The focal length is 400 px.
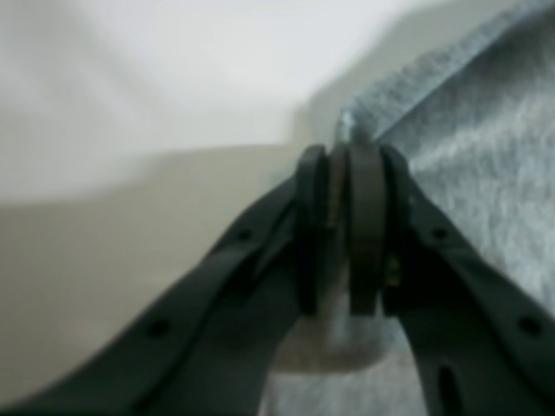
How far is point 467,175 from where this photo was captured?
0.372ft

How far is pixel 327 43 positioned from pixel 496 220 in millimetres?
77

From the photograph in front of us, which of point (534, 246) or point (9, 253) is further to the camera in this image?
point (9, 253)

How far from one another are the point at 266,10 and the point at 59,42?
6.7 cm

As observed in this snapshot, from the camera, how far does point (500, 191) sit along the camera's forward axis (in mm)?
112

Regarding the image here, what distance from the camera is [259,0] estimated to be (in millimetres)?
127

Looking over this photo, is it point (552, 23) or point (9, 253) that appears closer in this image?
point (552, 23)

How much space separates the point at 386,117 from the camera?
113mm

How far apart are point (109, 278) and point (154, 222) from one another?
0.081 ft

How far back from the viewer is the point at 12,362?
158 mm

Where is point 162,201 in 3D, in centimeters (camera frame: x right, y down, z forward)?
(-3.7, -0.2, 14.0)

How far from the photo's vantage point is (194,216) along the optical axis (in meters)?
0.139

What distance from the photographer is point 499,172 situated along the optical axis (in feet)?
0.368

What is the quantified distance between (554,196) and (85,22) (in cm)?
15.8

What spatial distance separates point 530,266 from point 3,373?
183mm

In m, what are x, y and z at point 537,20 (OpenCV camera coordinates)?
(0.080, -0.058, 0.109)

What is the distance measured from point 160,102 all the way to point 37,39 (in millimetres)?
43

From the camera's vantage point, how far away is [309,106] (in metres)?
0.130

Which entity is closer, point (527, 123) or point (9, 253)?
point (527, 123)

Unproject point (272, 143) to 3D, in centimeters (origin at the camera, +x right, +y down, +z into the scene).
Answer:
(-0.1, -2.1, 13.3)

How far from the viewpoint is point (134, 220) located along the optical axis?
142mm
